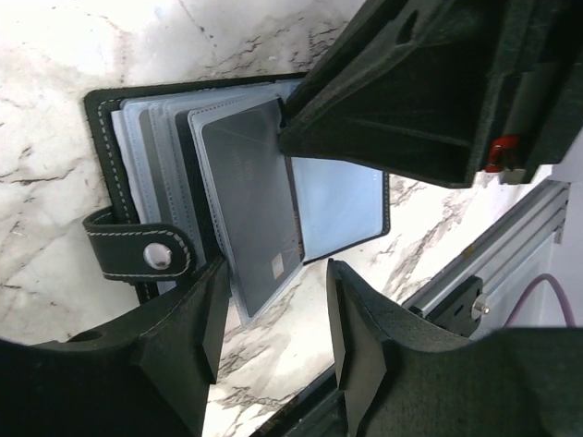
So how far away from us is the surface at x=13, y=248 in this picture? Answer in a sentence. From the viewpoint of this photo, the surface at x=13, y=248 is 126 millimetres away.
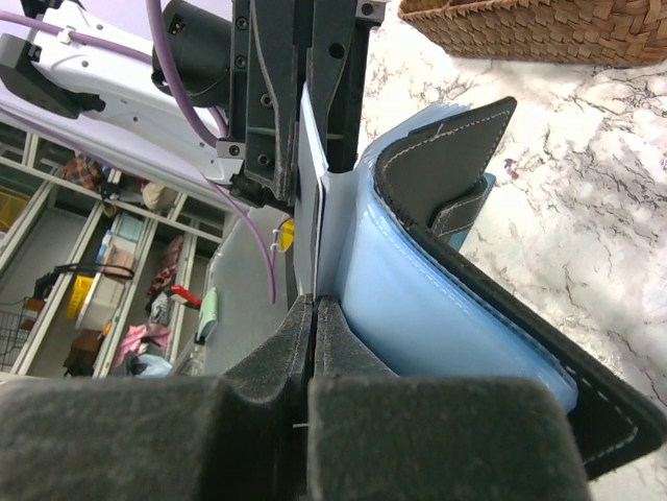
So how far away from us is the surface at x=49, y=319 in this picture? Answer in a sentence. From the viewpoint of this photo, the surface at x=49, y=319 is 2009 millimetres away.
